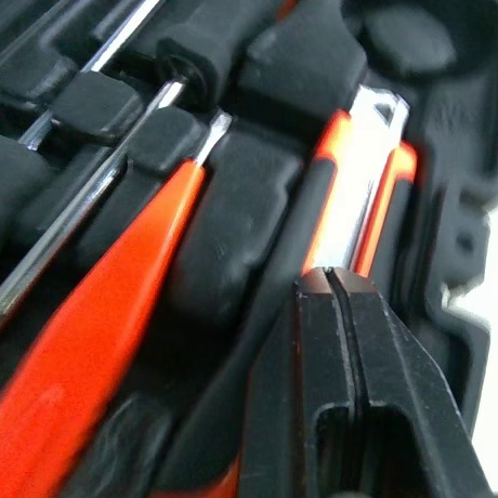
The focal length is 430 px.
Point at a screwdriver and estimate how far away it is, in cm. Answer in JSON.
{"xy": [15, 462], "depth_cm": 7.0}
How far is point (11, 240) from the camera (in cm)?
9.2
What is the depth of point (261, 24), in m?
0.13
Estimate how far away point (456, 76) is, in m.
0.14
